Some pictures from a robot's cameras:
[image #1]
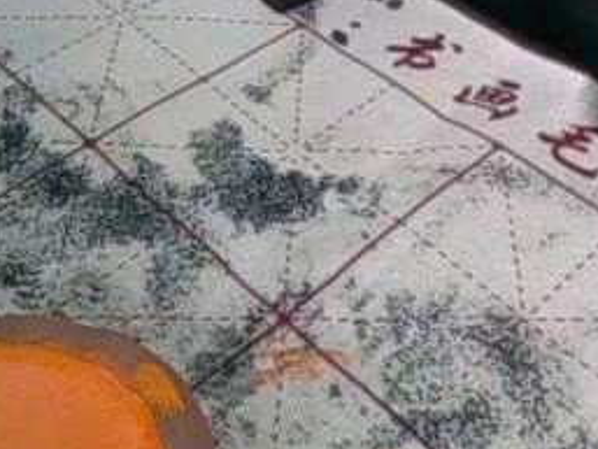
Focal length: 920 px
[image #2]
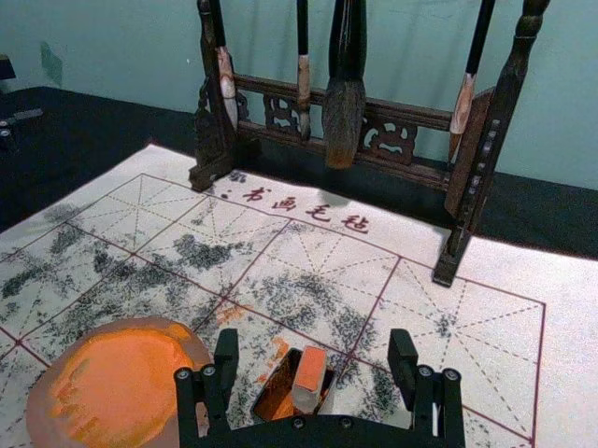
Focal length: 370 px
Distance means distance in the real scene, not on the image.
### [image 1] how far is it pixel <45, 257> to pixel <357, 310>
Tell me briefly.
The straight-line distance between pixel <45, 257> and pixel <357, 310> is 9.7 cm.

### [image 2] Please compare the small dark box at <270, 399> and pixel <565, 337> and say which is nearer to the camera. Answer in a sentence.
Of the small dark box at <270, 399> and pixel <565, 337>, the shallower in depth is the small dark box at <270, 399>.

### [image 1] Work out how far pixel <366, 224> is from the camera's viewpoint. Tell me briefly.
The camera is separated from pixel <366, 224> by 28.8 cm.

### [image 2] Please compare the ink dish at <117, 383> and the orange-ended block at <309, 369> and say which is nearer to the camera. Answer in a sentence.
From the camera's viewpoint, the closer of the ink dish at <117, 383> and the orange-ended block at <309, 369> is the orange-ended block.

